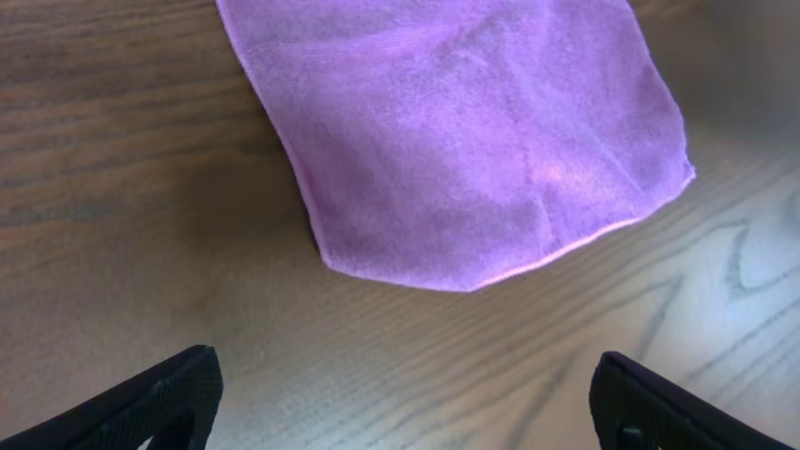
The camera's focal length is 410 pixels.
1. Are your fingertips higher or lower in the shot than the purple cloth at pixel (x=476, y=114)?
lower
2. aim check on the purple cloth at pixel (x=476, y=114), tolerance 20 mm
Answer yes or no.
no
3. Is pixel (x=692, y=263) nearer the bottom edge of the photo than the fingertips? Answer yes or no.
no
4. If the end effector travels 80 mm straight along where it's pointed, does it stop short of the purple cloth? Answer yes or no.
yes
